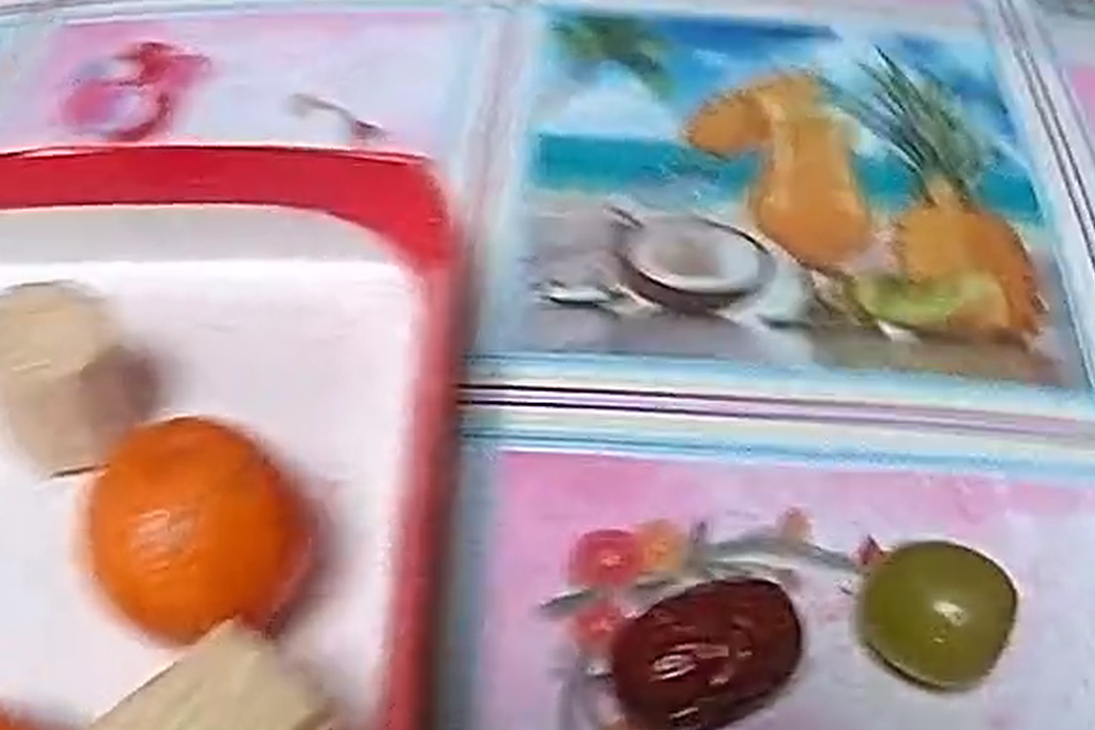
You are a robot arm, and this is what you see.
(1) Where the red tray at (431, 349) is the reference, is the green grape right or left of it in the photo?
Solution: right
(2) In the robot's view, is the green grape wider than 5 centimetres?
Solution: Nope
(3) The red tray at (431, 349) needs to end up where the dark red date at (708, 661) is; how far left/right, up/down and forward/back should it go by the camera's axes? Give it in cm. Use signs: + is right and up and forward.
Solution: +4.5, -5.1, -1.7
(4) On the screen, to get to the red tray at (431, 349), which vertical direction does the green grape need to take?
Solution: up
